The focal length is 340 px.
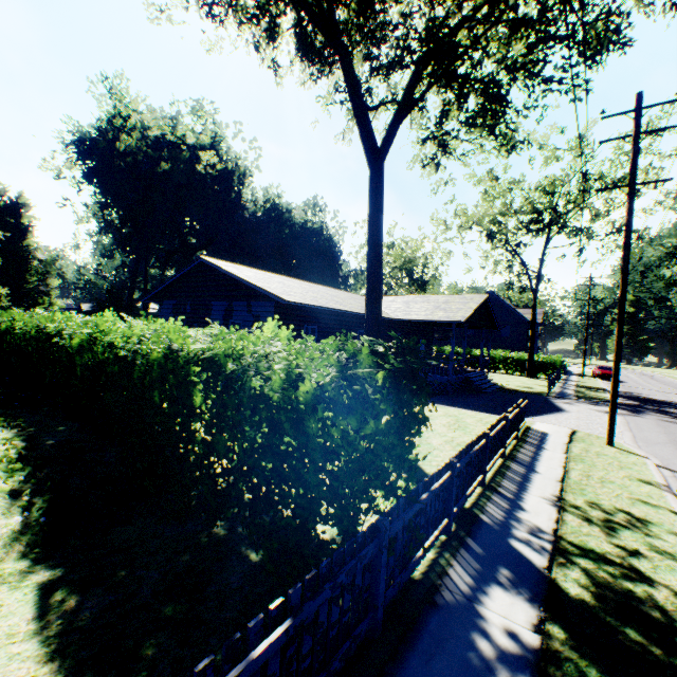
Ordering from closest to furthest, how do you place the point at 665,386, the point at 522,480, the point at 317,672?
the point at 317,672 < the point at 522,480 < the point at 665,386

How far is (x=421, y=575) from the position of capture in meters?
4.64

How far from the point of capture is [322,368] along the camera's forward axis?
3.99 m

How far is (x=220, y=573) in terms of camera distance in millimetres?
4484

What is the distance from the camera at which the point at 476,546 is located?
210 inches

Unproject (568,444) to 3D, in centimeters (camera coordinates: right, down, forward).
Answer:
(771, 356, 1134)

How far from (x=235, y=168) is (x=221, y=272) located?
1361 inches

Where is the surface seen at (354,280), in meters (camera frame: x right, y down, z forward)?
(3.03, -10.66, 62.59)

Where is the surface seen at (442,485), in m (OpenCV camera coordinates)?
(1.64, 2.31, 5.34)

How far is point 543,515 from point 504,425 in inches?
139

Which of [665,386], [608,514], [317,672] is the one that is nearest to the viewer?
[317,672]

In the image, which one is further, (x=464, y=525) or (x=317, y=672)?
(x=464, y=525)

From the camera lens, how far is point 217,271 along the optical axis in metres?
17.6

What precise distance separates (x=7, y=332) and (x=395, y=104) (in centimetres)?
1613

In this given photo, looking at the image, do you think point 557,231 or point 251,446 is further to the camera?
point 557,231

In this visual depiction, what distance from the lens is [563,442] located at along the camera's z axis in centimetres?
1155

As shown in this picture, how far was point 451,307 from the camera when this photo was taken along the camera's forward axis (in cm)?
2248

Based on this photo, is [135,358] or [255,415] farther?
[135,358]

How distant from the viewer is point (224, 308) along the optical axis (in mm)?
17172

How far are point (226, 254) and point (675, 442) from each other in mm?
51990

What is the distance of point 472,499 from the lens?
709cm

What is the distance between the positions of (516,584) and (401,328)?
21820 millimetres

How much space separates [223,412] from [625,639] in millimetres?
5569
